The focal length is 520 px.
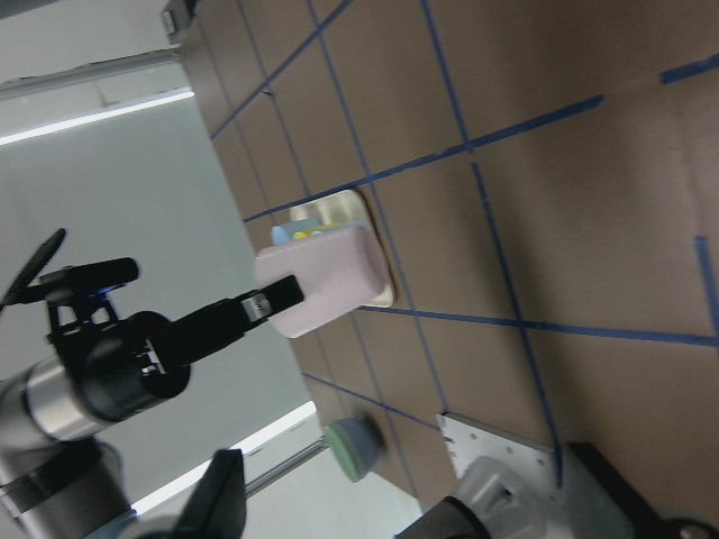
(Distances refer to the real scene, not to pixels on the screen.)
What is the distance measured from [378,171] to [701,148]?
0.47 meters

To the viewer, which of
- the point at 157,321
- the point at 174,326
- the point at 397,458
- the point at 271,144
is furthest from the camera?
the point at 397,458

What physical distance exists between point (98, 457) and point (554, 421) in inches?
21.57

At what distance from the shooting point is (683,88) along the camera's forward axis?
412 millimetres

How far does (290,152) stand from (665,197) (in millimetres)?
731

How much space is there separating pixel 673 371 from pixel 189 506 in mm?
535

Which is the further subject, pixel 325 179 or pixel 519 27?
pixel 325 179

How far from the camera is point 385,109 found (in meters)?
0.74

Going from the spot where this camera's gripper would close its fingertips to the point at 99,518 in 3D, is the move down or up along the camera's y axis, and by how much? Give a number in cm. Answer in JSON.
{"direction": "down", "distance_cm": 15.0}

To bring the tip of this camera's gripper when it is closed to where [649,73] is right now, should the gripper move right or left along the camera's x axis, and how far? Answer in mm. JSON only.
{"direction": "right", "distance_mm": 225}

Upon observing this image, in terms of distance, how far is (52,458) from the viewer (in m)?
0.42

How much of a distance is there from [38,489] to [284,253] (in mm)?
280

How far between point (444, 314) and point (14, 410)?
0.58 meters

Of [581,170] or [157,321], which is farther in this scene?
[581,170]

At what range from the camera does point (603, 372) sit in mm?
595

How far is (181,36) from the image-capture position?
1.29 m

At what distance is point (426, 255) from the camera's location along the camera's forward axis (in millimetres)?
795

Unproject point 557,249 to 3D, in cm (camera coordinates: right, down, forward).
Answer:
(21.7, -2.2, 58.0)

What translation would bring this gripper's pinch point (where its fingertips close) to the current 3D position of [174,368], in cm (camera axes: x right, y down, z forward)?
(-12.9, 0.5, 16.7)

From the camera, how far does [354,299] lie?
1.163 ft

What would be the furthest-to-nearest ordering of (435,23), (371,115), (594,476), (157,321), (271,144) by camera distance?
(271,144), (371,115), (435,23), (157,321), (594,476)

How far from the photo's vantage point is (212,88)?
124.3 cm

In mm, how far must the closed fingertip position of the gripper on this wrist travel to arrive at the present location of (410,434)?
973

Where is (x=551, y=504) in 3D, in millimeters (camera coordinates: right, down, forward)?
(276, 344, 761)

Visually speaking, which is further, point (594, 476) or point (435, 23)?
point (435, 23)

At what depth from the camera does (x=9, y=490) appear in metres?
0.42

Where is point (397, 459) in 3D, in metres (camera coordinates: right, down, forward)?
(0.081, 0.439, 1.204)
